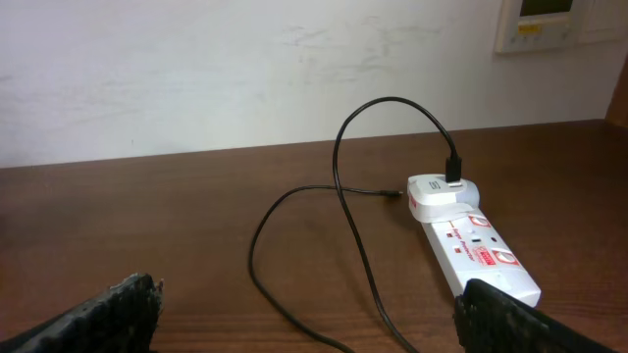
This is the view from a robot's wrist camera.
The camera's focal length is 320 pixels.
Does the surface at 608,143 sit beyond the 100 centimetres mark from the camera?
no
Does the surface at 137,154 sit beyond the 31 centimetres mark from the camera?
yes
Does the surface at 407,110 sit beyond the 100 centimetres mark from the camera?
no
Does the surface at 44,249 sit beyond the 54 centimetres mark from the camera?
no
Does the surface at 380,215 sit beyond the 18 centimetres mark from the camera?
yes
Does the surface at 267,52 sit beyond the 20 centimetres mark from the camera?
yes
